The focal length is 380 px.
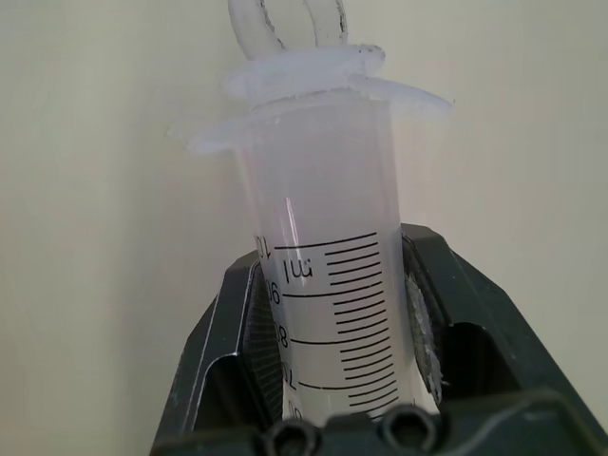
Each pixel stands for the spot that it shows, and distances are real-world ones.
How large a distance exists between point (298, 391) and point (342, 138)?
5.5cm

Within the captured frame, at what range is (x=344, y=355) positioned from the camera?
79mm

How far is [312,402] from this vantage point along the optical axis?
82 mm

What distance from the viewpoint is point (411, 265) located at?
0.075 metres

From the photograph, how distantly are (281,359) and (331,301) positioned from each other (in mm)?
19

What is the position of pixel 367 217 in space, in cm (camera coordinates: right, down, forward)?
(1.4, -0.2, 7.6)

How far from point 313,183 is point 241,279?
0.025 meters

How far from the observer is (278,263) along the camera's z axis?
0.078 metres

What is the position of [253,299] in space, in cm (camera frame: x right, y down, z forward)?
(-0.9, 1.4, 7.2)

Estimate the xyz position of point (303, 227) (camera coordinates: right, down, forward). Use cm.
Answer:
(0.1, 0.0, 7.5)

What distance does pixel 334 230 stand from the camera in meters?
0.075

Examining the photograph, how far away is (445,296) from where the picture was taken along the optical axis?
63mm

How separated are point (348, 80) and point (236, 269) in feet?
0.149

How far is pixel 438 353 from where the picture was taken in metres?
0.064

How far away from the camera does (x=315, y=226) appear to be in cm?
7.5

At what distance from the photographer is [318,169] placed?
0.073 m
